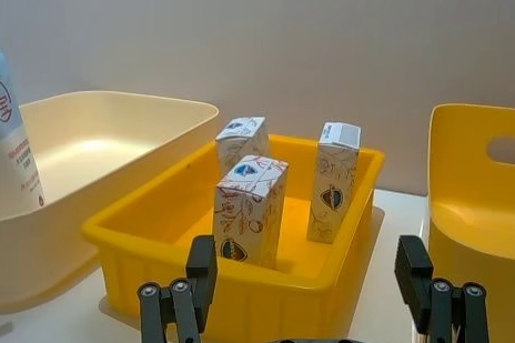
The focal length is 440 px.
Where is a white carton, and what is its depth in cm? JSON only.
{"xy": [339, 144], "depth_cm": 37.1}
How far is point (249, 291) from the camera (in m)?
0.260
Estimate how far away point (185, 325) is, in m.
0.141
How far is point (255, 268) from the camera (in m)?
0.259
